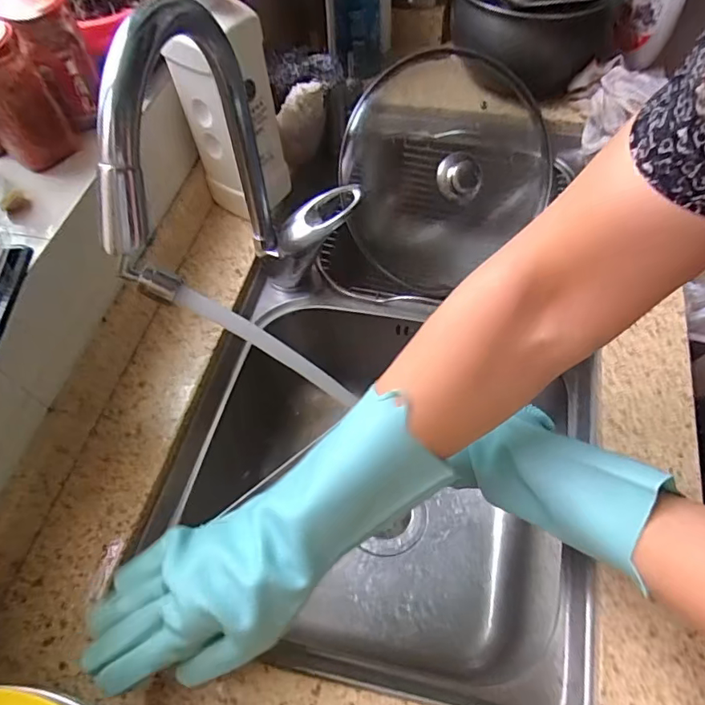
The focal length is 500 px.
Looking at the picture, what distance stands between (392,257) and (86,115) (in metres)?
0.451

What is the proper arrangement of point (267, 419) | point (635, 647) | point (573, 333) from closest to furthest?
point (573, 333) < point (635, 647) < point (267, 419)

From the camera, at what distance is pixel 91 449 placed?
50.0 cm

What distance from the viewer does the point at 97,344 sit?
0.519m

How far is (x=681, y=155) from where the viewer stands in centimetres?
21.2

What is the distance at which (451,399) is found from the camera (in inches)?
11.57

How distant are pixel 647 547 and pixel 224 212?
0.613 metres

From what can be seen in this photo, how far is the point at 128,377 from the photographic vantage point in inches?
21.57

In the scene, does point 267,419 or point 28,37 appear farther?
point 267,419

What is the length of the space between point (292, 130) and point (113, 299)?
0.313m

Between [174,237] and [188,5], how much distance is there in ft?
0.949

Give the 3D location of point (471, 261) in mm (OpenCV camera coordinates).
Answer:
(188, -134, 811)

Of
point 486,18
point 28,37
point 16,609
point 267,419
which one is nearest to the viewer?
point 16,609

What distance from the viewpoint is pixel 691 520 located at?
0.276 meters

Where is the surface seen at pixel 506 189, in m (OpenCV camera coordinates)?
(0.239, -0.241, 0.807)

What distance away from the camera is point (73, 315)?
0.552 meters

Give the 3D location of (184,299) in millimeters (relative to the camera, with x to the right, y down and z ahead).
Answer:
(-123, -35, 382)

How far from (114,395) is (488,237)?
23.30 inches

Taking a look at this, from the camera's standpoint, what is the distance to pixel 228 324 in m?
0.399

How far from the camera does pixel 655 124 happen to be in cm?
22.3

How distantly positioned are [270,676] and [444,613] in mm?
280

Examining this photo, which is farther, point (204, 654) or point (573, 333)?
point (204, 654)

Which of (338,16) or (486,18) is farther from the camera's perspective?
(338,16)
